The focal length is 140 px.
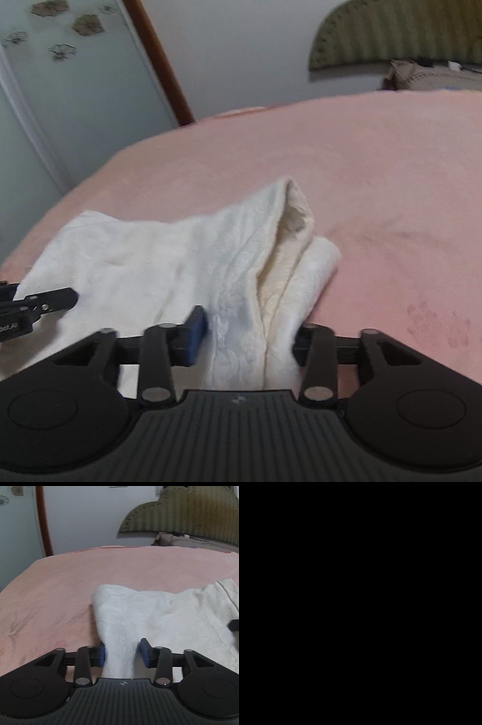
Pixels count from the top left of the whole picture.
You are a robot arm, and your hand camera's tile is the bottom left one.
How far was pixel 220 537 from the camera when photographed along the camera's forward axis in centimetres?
120.7

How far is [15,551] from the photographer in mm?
793

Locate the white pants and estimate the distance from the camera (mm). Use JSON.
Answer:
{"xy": [171, 624], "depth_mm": 182}

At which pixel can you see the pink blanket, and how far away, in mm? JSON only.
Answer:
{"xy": [51, 596], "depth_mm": 299}

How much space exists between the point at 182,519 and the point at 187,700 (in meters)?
1.574

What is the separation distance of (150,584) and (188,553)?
353mm

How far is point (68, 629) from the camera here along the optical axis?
220 mm

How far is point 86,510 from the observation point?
112.0 cm

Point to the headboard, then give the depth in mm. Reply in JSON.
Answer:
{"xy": [198, 519], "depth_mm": 1111}

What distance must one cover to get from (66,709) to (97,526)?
1.471m

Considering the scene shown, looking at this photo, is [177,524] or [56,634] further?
[177,524]

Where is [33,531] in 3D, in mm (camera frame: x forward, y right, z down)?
(999, -834, -718)

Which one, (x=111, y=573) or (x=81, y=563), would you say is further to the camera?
(x=81, y=563)

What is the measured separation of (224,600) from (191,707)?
23.5 centimetres

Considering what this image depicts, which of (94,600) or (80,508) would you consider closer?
(94,600)

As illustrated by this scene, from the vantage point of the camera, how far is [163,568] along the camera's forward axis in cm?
39.3

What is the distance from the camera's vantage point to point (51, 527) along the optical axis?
1.173m

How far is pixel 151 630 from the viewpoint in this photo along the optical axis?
0.174 metres

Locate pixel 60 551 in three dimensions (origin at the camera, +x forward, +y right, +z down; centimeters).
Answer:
(135.4, -65.2, -59.7)

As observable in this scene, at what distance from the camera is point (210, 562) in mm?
460
